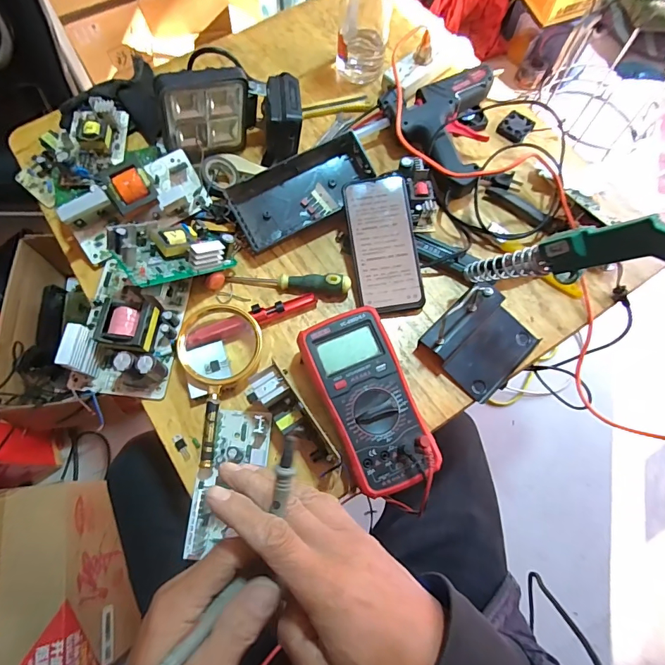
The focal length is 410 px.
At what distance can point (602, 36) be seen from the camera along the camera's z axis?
975 millimetres

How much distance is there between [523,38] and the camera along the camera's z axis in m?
1.30

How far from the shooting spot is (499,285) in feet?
1.66

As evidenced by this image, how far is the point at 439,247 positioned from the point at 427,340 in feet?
0.43

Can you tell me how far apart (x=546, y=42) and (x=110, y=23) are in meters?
1.23

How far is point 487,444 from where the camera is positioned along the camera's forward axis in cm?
99.0

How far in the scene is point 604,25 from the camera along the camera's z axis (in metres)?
0.97

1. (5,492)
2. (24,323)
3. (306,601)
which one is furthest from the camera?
(24,323)

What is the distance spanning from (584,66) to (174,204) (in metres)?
1.38

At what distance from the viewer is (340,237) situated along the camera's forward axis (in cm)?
52.4

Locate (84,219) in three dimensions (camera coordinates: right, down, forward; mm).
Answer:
(-291, -132, 473)

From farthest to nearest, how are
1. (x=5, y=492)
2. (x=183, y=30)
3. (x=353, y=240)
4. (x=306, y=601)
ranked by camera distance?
(x=183, y=30) → (x=5, y=492) → (x=353, y=240) → (x=306, y=601)

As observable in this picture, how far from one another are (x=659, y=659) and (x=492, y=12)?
5.696 ft

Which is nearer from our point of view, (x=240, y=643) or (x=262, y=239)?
(x=240, y=643)

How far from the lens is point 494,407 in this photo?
1.01 meters

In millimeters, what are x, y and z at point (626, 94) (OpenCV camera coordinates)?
(860, -694, 1234)

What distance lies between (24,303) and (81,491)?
0.48 meters

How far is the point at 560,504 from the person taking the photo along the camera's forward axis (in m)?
0.93

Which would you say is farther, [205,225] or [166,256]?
[205,225]

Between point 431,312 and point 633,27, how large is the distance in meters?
0.94

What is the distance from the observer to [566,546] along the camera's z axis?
90.2cm

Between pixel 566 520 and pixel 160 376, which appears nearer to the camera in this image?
pixel 160 376

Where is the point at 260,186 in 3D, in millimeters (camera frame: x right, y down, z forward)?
(-91, -182, 513)
